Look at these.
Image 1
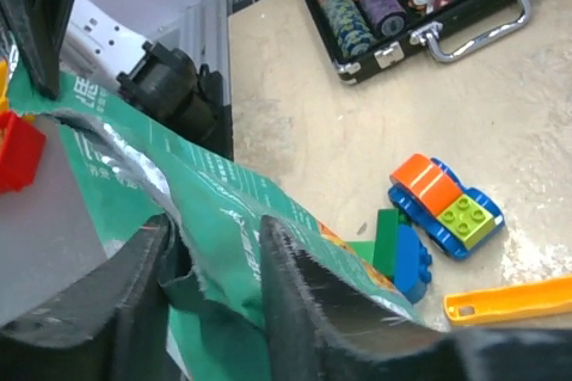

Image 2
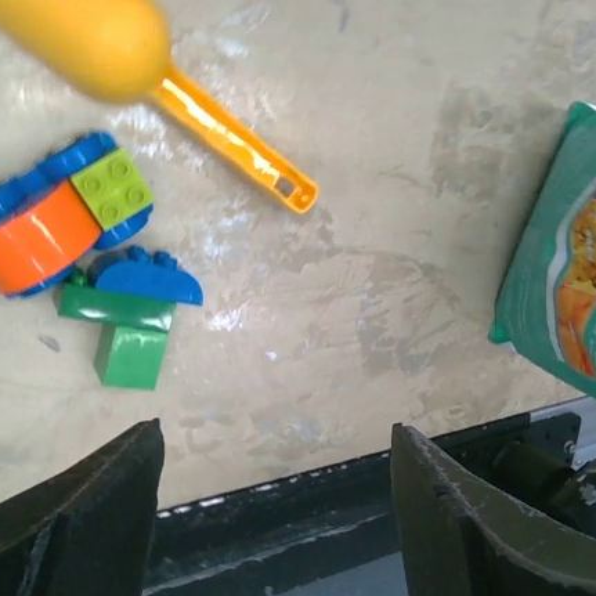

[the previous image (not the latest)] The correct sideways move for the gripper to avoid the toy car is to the left.
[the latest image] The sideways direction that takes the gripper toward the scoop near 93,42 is left.
